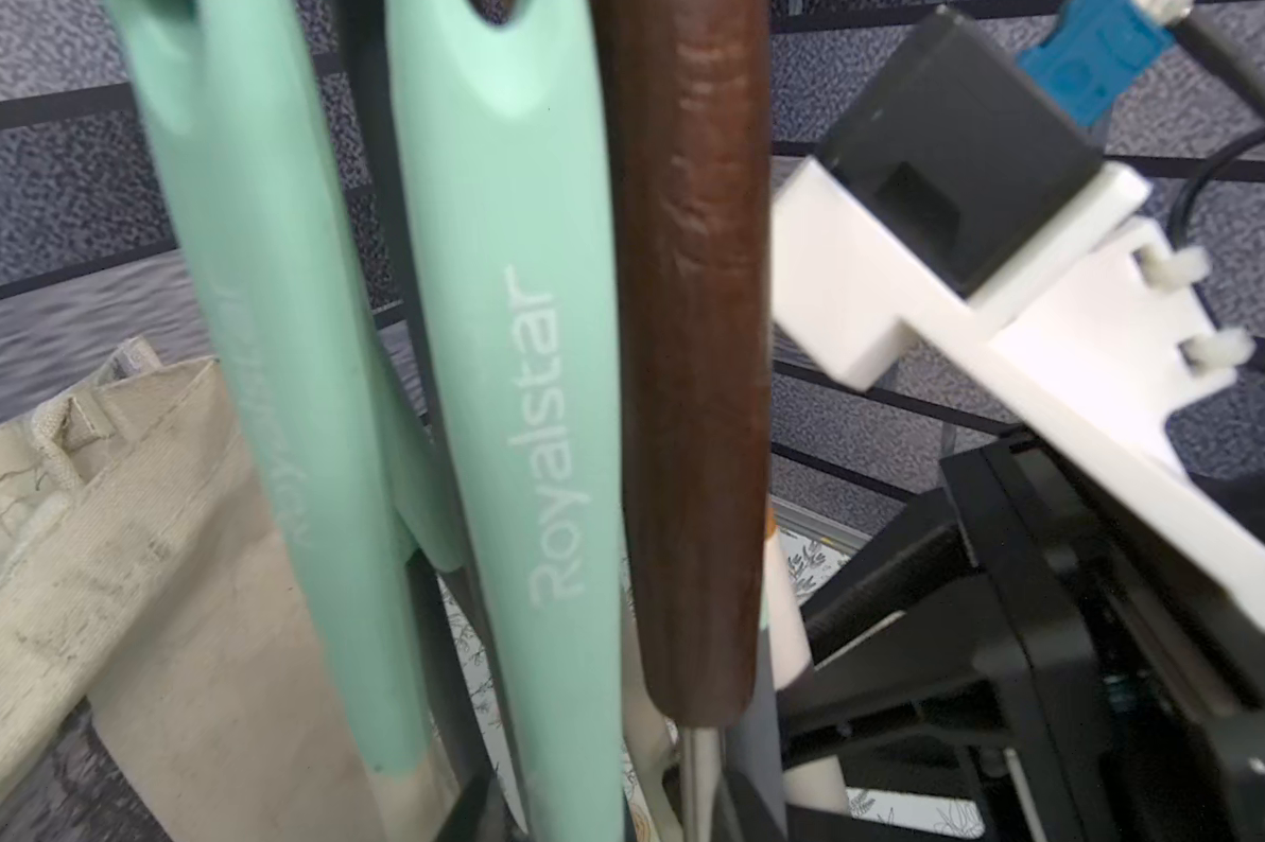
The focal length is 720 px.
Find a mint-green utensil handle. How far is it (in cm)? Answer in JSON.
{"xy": [198, 1], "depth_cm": 6.2}
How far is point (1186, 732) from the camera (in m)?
0.10
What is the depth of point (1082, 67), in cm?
10.0
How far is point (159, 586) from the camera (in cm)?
20.4
